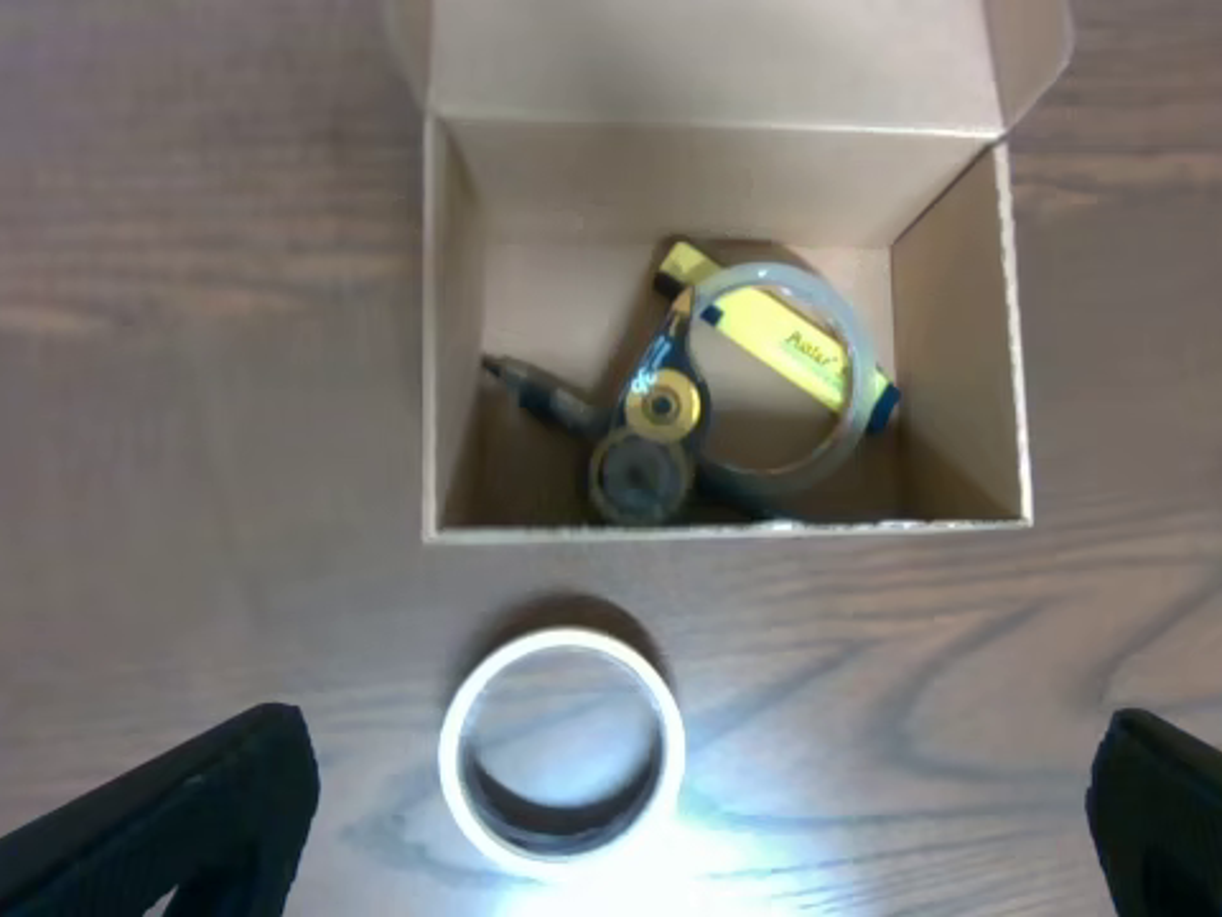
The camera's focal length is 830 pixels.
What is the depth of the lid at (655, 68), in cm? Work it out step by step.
Real size ≈ 19.8 cm
Edges: (431, 68), (1062, 68)
Apparent size = 1062 - 431 = 631 px
Distance from the camera = focal length · real size / apparent size = 830 · 19.8 / 631 = 26.0 cm
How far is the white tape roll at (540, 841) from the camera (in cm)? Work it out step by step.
Real size ≈ 9.2 cm
Edges: (439, 753), (686, 753)
Apparent size = 686 - 439 = 247 px
Distance from the camera = focal length · real size / apparent size = 830 · 9.2 / 247 = 30.9 cm
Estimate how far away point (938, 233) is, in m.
0.326
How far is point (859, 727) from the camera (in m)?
0.352
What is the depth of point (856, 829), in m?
0.347
